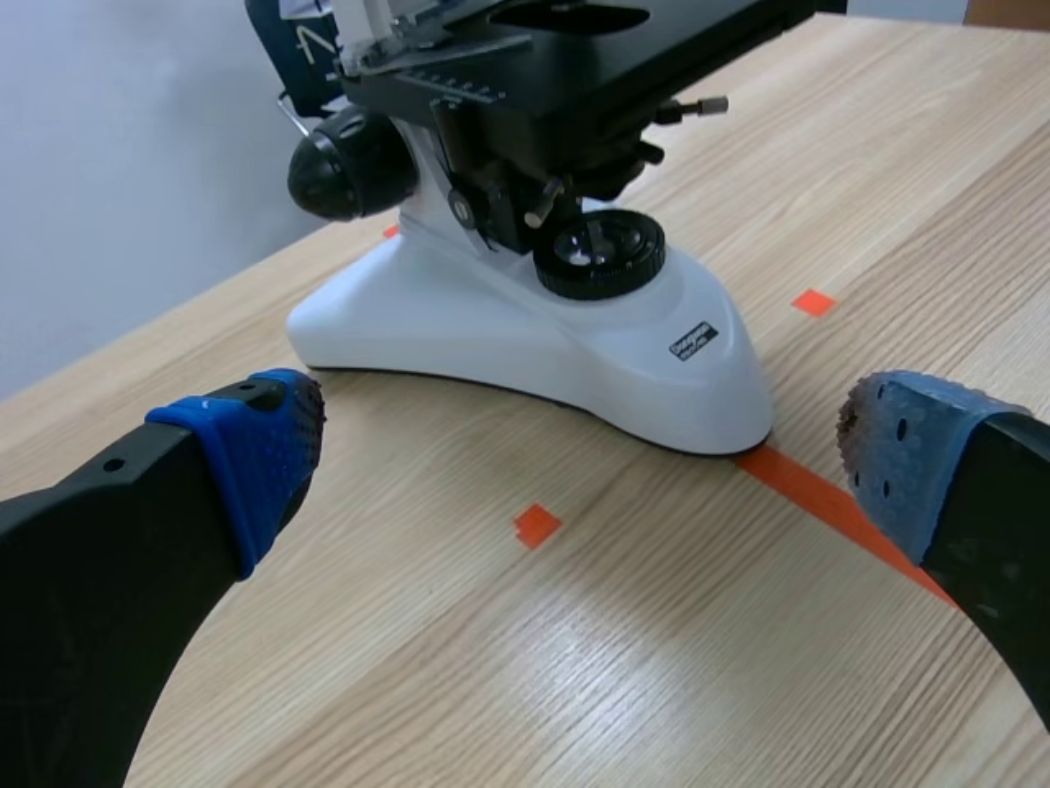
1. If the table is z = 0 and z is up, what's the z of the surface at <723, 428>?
It's 2.6 centimetres up.
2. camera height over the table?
It's 25.8 centimetres up.
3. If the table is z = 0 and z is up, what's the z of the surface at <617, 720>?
It's 0.0 centimetres up.
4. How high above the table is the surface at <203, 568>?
Its height is 19.2 centimetres.
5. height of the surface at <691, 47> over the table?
Its height is 18.1 centimetres.
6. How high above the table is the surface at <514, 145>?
It's 17.0 centimetres up.
